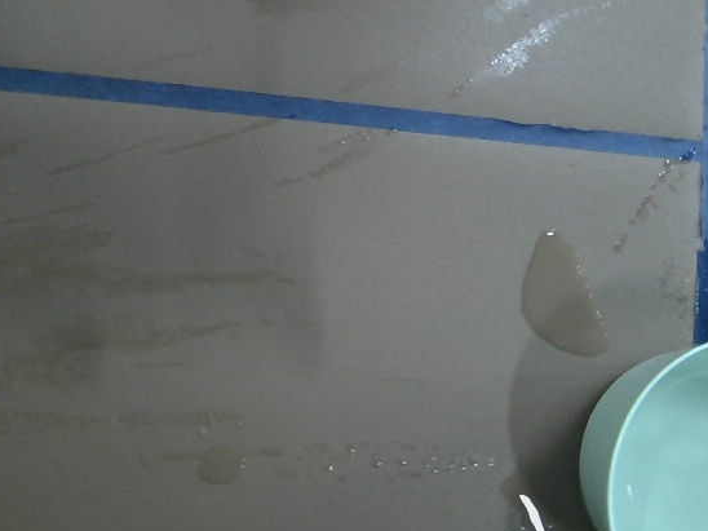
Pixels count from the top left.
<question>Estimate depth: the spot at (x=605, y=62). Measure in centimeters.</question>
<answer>27.8</answer>
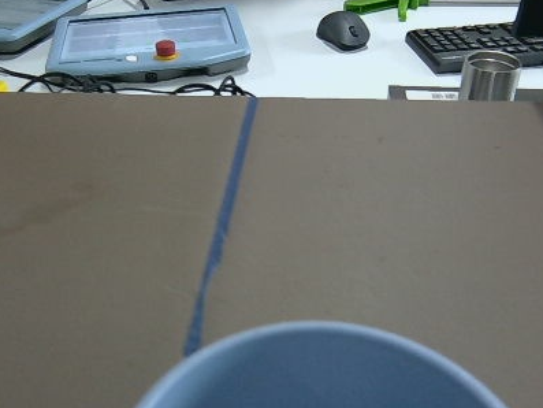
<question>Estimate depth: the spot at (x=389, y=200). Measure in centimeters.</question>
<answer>49.6</answer>
